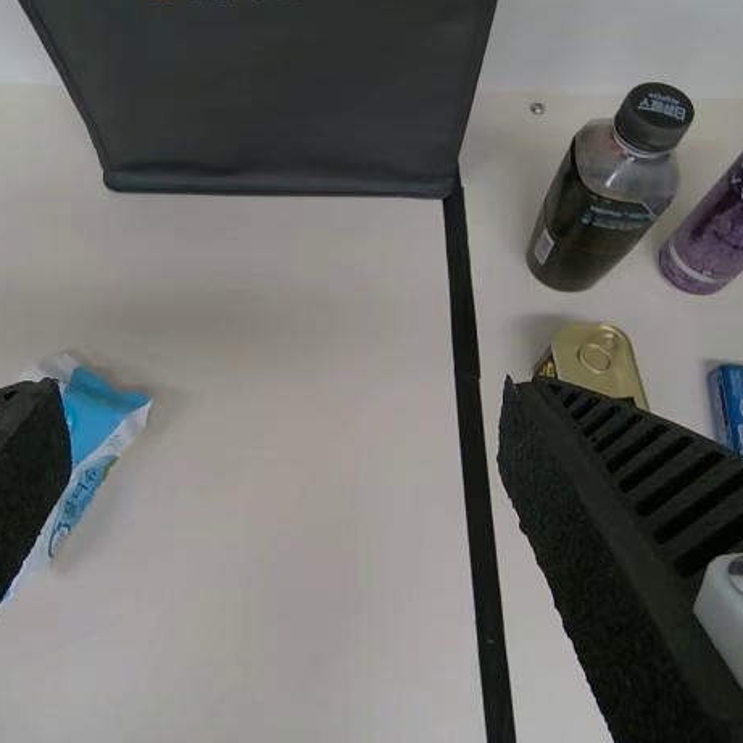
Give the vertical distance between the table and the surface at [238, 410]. around 0.000 meters
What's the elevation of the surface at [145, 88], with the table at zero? around 0.108 meters
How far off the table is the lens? around 0.436 meters
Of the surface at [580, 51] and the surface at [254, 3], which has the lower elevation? the surface at [580, 51]
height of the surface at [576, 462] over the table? around 0.351 meters
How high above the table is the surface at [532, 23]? around 0.071 meters
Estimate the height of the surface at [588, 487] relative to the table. around 0.354 meters
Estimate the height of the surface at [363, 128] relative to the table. around 0.074 meters
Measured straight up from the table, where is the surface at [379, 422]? around 0.000 meters
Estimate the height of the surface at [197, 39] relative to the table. around 0.150 meters
